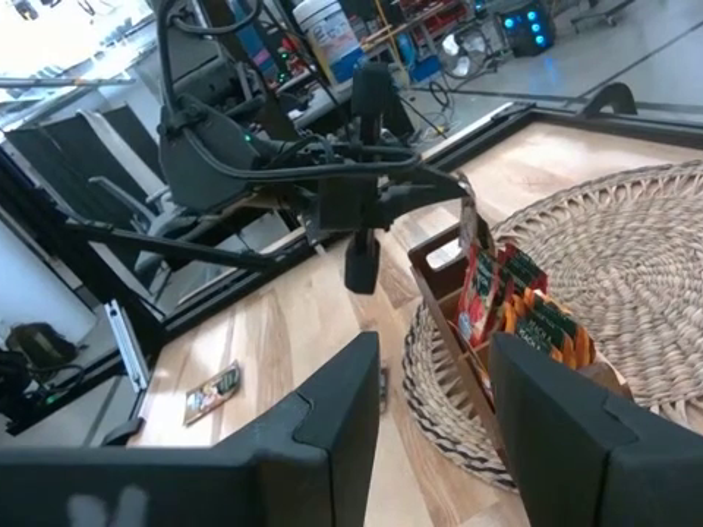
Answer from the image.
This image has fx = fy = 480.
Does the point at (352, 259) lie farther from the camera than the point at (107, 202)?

No.

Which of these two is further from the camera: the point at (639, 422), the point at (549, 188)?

point at (549, 188)

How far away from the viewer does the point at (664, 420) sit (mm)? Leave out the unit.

62

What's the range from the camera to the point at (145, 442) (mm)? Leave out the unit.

570

